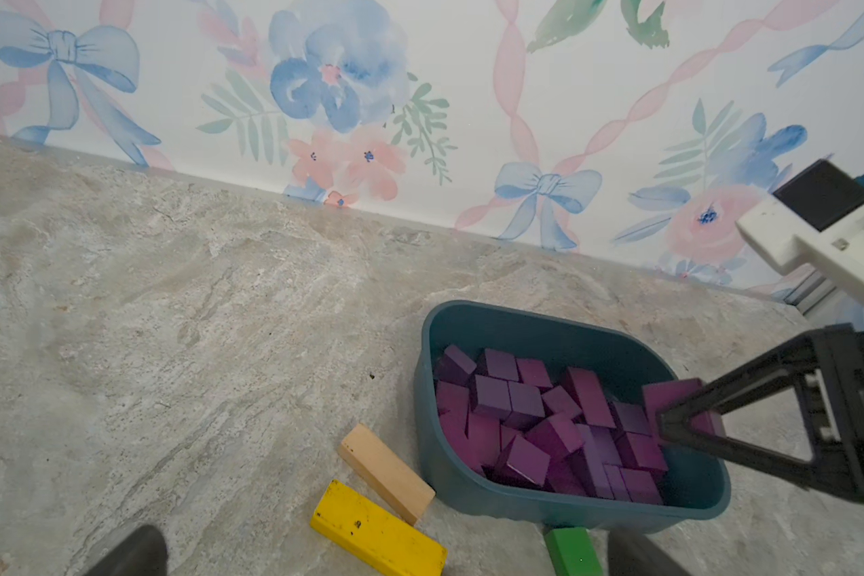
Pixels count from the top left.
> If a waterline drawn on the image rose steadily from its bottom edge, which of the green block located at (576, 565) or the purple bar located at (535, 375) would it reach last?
the purple bar
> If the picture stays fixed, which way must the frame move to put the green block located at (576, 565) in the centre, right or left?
right
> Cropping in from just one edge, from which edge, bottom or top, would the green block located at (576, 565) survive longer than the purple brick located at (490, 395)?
top
